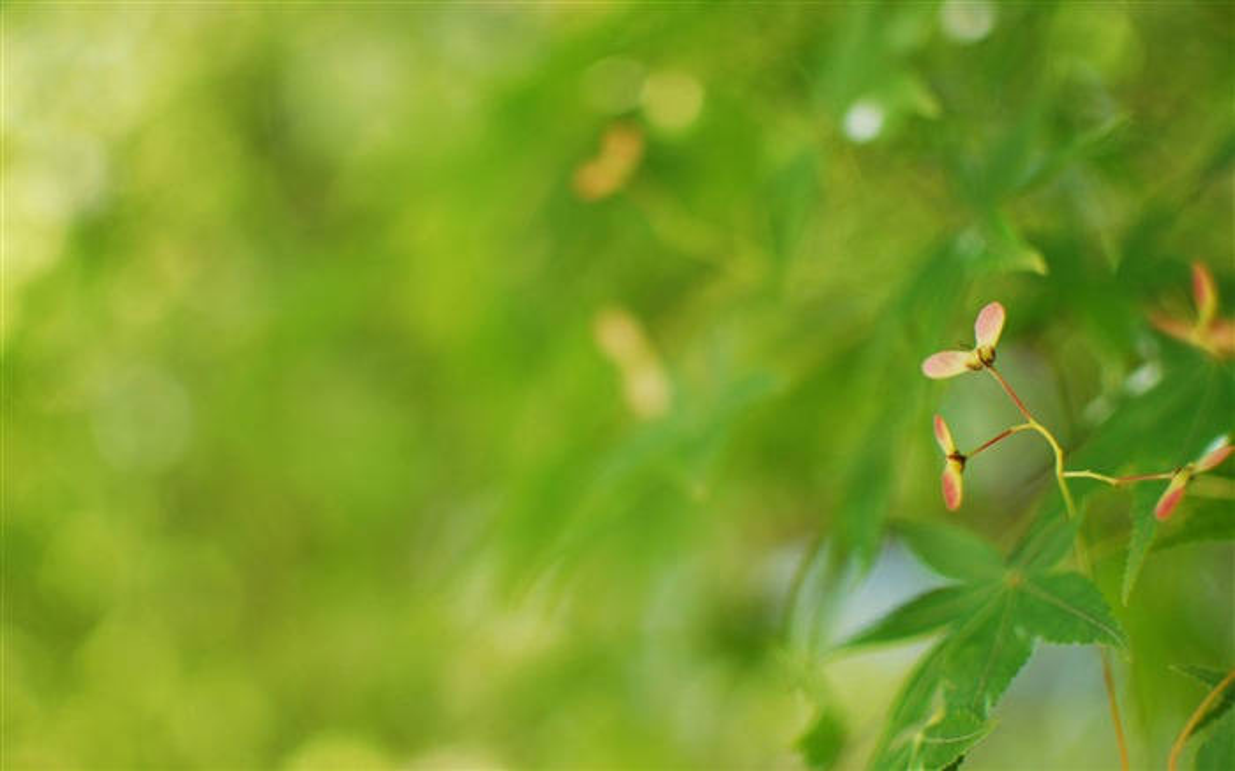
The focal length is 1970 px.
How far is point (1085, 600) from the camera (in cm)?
41.7
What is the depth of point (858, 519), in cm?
48.9
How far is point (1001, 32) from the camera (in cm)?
59.7
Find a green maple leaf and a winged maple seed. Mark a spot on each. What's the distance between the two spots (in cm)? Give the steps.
Green maple leaf: at (980, 636), depth ~ 43.3 cm
Winged maple seed: at (950, 464), depth ~ 42.2 cm
Gap in the image plane ~ 3.9 cm
Depth gap = 43.3 - 42.2 = 1.1 cm
Straight-line distance = sqrt(gap in the image plane**2 + depth gap**2) = sqrt(3.9**2 + 1.1**2) = 4.1 cm
